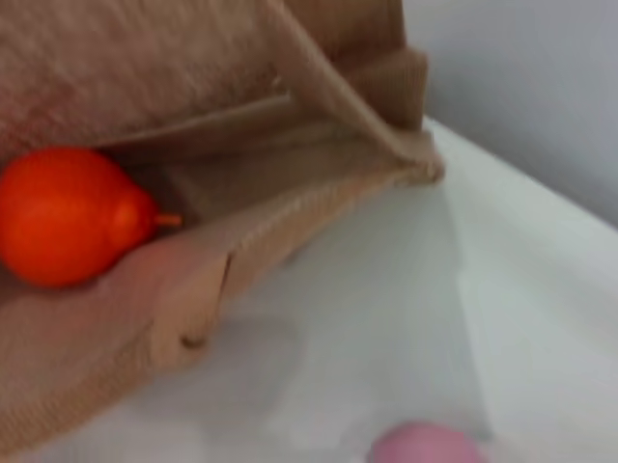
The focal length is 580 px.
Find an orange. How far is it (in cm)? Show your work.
Location: (63, 217)
Edges: (34, 152), (108, 267)
Size in the image = sqrt((108 - 34)^2 + (267 - 152)^2) = 137 px
True size ≈ 7.3 cm
Distance = focal length * true size / size in the image = 580 * 7.3 / 137 = 30.9 cm
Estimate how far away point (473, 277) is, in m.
0.34
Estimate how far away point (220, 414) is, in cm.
29.3
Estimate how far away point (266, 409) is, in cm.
29.3
